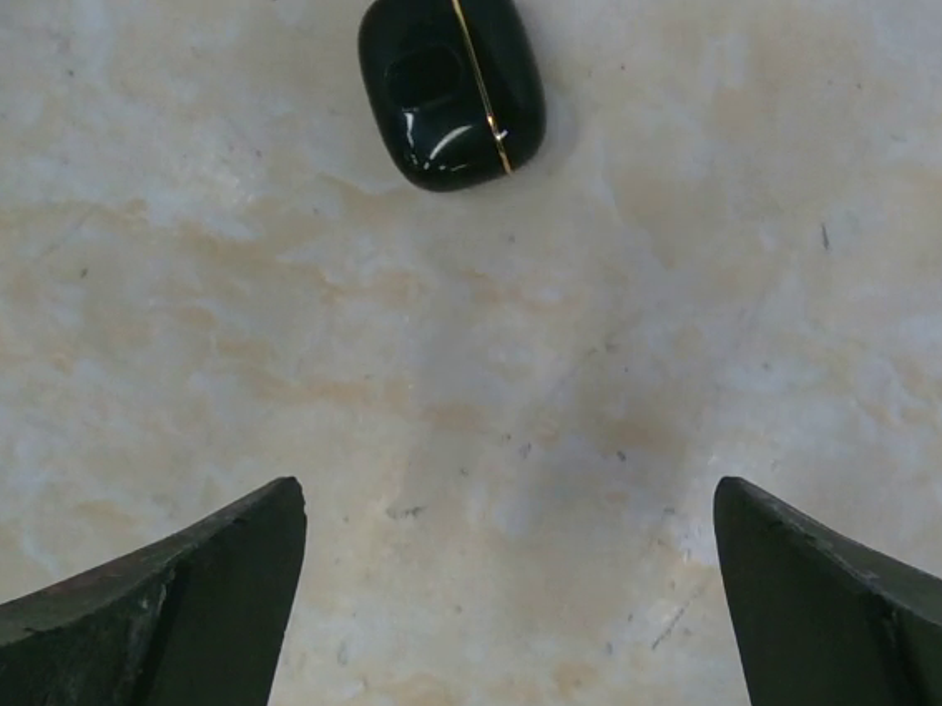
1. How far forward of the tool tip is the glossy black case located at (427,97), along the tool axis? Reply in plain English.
Approx. 95 mm.
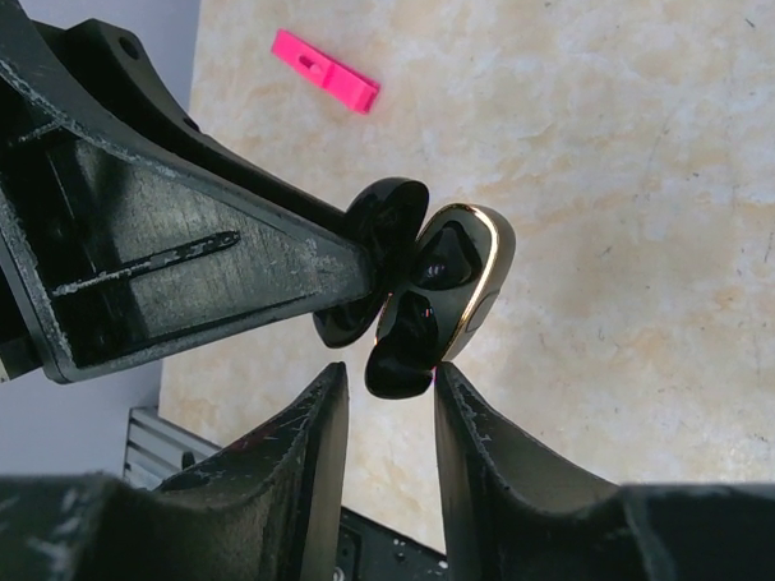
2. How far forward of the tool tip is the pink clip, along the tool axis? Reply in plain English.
Approx. 357 mm.
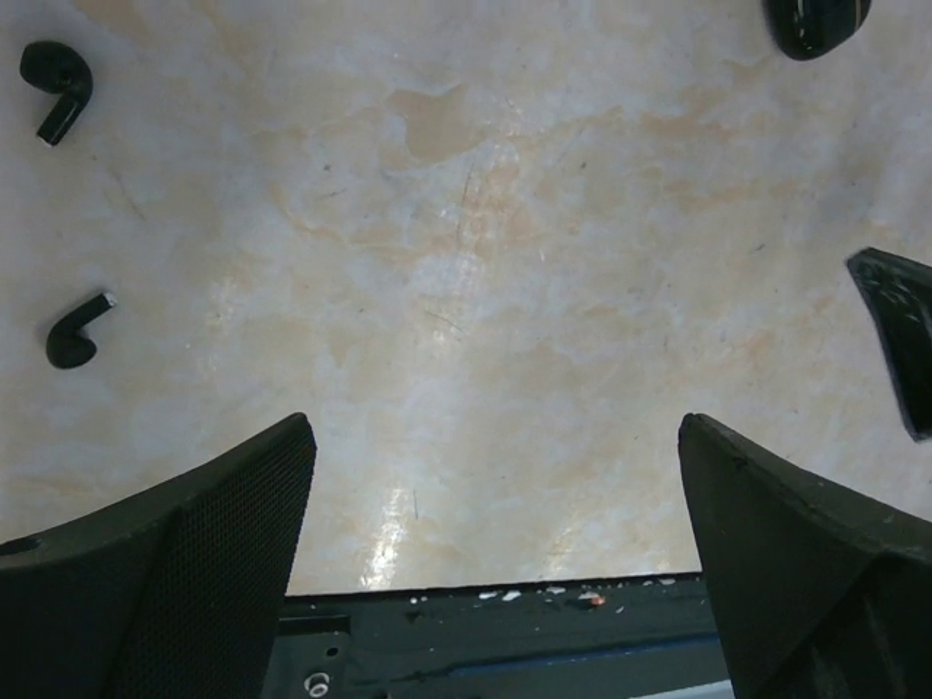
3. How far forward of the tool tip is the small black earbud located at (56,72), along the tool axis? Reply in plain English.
Approx. 107 mm.
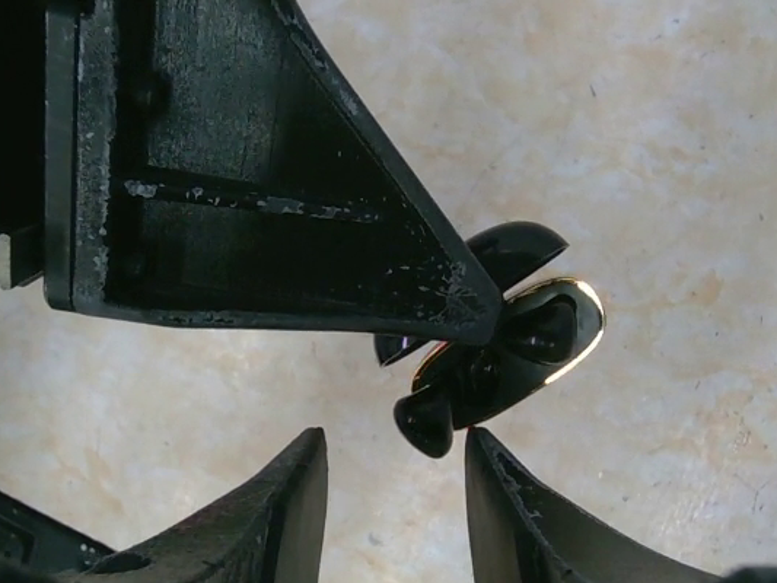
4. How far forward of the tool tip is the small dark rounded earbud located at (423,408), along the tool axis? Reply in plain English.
Approx. 8 mm.
